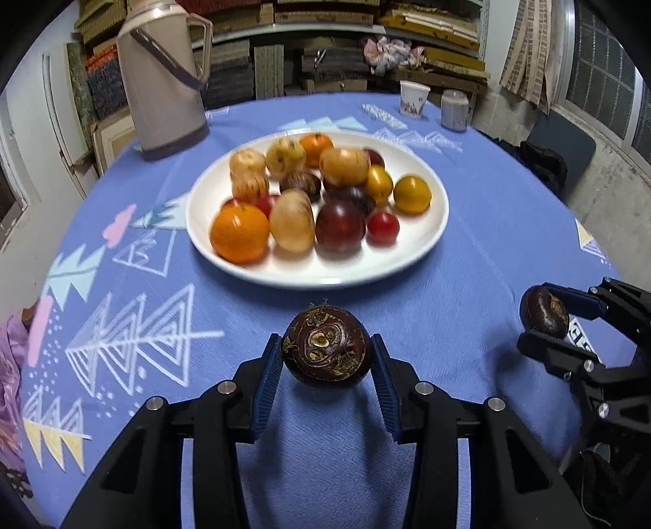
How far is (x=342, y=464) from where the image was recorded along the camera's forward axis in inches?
4.59

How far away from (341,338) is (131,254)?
0.26 meters

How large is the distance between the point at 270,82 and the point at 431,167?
1.27m

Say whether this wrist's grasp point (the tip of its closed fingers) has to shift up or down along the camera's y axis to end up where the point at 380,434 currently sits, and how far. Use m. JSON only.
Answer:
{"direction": "down", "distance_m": 0.061}

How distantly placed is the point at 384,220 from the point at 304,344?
0.13 meters

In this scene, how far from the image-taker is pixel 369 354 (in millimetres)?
109

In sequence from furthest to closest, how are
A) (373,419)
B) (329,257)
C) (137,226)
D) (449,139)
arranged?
(449,139), (137,226), (329,257), (373,419)

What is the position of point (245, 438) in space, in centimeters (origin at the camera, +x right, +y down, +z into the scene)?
(-2.6, 5.1, 6.4)

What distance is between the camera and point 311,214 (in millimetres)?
185

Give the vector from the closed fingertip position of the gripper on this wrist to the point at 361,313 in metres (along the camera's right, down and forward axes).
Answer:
(0.026, -0.008, 0.050)

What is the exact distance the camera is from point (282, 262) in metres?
0.20

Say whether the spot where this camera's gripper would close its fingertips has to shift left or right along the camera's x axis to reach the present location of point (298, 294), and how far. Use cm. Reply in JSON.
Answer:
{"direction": "left", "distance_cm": 2.2}

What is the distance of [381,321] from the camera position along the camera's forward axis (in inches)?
6.92

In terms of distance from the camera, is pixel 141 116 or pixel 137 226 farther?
pixel 141 116

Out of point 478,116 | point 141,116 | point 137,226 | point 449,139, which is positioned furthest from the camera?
point 478,116

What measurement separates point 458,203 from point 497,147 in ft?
1.09

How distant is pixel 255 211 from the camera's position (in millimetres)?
179

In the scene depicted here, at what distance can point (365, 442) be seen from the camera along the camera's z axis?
12.5cm

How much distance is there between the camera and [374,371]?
0.10 metres

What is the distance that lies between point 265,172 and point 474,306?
261 millimetres

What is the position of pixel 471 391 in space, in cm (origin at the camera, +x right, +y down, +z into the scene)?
(10.1, 8.0, 14.0)

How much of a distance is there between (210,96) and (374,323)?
1.49 metres

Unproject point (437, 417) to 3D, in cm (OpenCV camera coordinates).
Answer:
(3.4, 4.3, 6.3)

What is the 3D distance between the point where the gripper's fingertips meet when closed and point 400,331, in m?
0.07

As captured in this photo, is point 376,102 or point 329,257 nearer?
point 329,257

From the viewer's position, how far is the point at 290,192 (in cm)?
18.1

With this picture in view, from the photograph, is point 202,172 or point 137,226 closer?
point 137,226
